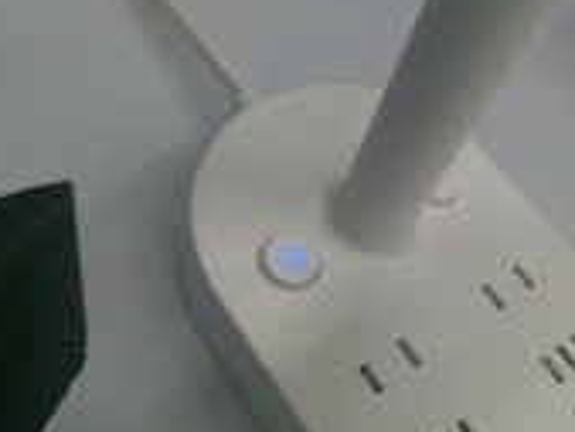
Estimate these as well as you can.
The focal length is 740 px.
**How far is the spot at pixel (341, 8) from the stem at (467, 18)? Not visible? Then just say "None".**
Approximately 171mm.

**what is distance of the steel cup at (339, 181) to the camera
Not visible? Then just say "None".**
None

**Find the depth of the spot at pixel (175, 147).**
I'd say 245mm.

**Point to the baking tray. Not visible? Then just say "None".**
None

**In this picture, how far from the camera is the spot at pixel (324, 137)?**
About 219mm from the camera.

